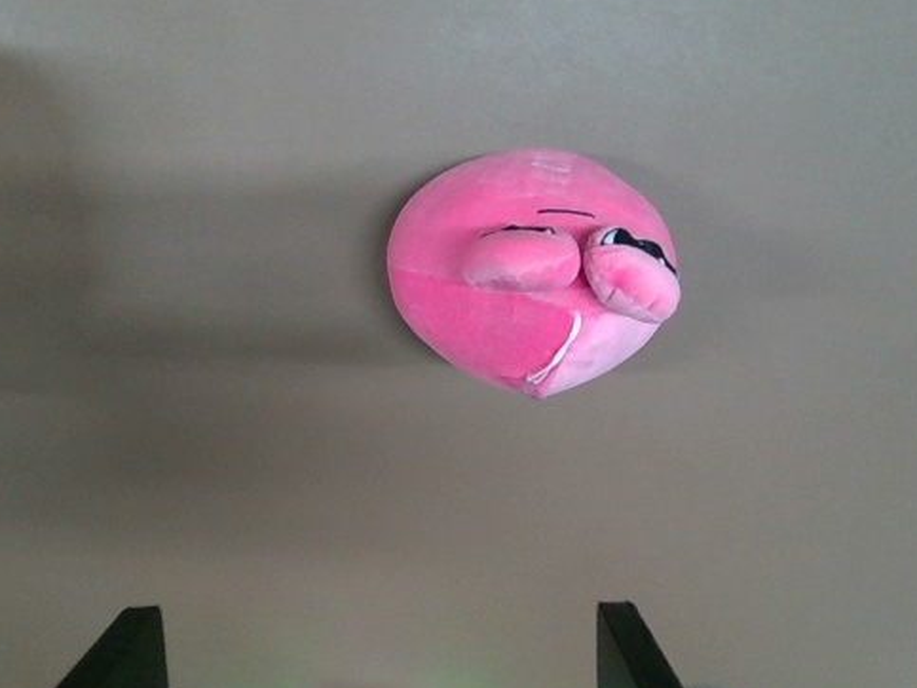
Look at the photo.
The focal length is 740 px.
Query: How far to the side of the end effector does the pink plush toy lie? Round it.
Result: right 6 cm
Query: After going 12 cm forward, am I still short of the pink plush toy? True or false?
Result: true
Query: What's the vertical misalignment between the gripper heading and the pink plush toy, seen in the wrist cam? Round it.
Result: up 8 cm
